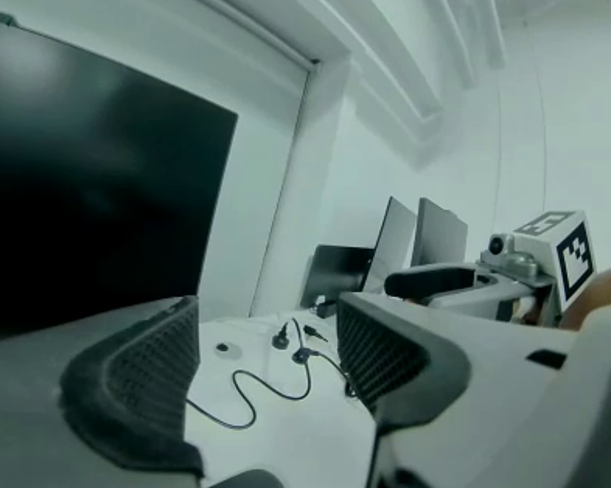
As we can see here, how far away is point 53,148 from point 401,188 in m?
1.513

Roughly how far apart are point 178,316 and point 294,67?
106.8 cm

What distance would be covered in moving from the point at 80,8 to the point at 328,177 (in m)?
0.986

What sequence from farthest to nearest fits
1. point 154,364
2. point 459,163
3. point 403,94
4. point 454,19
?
point 459,163, point 403,94, point 454,19, point 154,364

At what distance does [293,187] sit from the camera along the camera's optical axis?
3.091 ft

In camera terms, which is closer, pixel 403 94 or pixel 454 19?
pixel 454 19

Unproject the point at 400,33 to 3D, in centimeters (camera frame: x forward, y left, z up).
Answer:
(82.0, -50.7, 97.1)

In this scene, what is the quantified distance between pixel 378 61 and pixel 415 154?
714 millimetres

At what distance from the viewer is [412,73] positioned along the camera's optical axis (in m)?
1.059

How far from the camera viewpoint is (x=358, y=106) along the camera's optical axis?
2.889 feet

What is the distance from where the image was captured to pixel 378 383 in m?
0.074

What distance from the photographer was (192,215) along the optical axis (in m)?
0.188

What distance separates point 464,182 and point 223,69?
5.095 ft

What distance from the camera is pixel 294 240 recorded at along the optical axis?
0.931m

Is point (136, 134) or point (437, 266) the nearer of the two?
point (136, 134)

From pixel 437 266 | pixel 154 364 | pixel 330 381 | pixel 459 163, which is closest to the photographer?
pixel 154 364

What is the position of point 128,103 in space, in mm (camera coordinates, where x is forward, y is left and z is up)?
(122, 132, 99)

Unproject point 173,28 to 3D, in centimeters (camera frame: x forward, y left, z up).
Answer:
(44.9, 39.7, 64.6)

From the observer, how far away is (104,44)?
0.343 metres

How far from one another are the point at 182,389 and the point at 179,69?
803mm

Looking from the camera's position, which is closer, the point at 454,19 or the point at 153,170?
the point at 153,170

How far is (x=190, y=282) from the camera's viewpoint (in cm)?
20.3

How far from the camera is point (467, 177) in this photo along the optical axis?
1.378 meters
